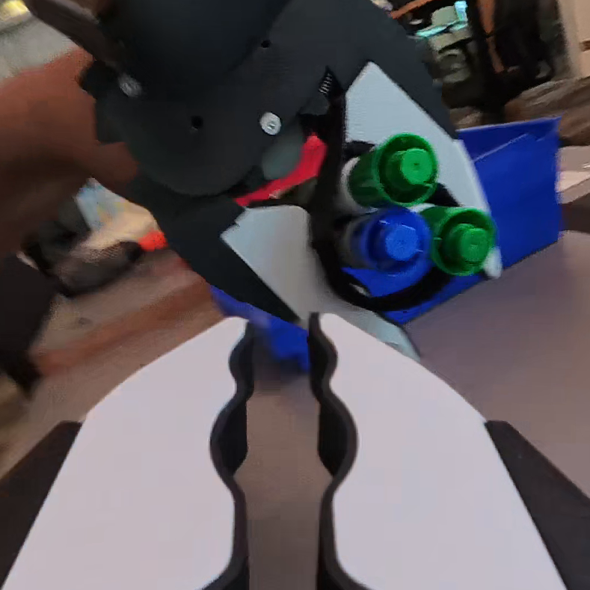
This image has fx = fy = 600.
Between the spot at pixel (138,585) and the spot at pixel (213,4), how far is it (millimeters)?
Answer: Just about 92 mm.
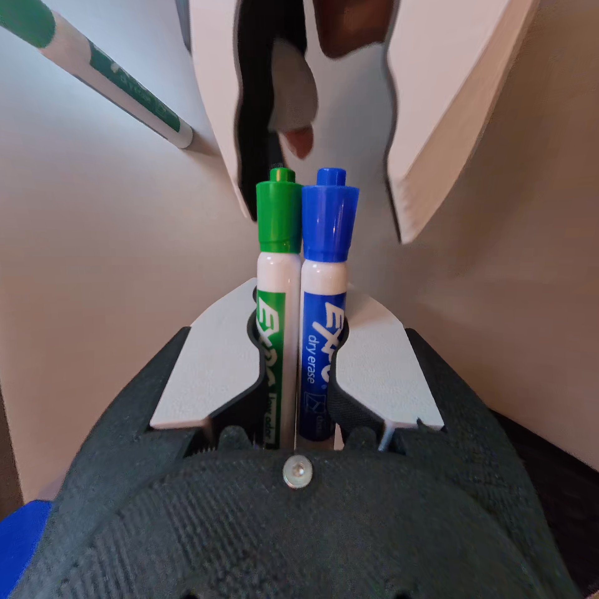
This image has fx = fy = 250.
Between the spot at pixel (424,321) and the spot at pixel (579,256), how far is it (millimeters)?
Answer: Just about 105 mm.
